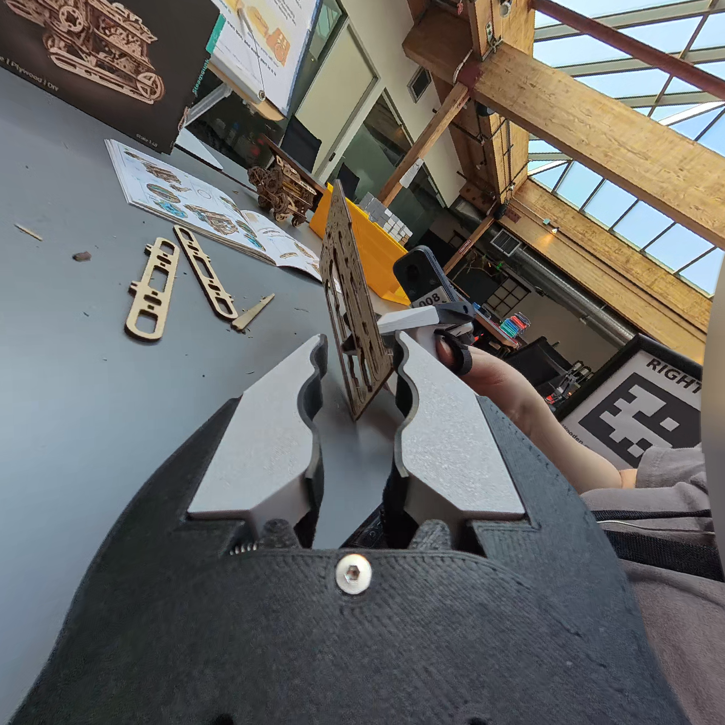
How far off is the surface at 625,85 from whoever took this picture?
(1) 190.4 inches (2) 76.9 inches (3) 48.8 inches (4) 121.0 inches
1
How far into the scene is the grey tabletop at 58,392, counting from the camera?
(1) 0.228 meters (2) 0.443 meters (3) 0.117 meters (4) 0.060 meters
3
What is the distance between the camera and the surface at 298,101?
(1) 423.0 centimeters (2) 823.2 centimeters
1
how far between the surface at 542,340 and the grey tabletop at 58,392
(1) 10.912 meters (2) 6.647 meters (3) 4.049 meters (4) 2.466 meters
4
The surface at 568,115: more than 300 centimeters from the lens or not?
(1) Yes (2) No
1
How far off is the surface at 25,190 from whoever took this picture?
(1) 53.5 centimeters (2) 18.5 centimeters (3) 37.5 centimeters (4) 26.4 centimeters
2
